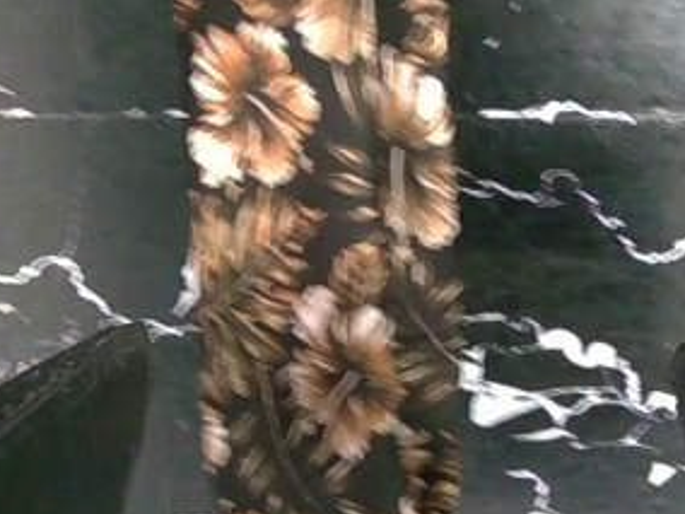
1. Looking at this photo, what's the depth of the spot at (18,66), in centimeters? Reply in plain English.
Measured from the camera, the spot at (18,66) is 16.9 centimeters away.
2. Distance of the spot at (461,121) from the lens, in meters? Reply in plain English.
From the lens, the spot at (461,121) is about 0.158 meters away.
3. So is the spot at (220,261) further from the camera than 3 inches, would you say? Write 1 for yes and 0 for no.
1
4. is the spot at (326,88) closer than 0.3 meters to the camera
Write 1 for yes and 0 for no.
1
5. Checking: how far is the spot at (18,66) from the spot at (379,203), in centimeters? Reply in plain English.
Taking depth into account, the spot at (18,66) and the spot at (379,203) are 7.1 centimeters apart.
